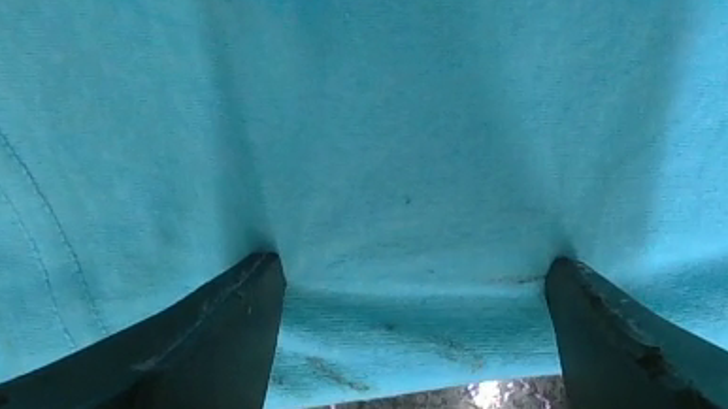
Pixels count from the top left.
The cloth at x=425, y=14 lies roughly 2.2 in from the fingertips.
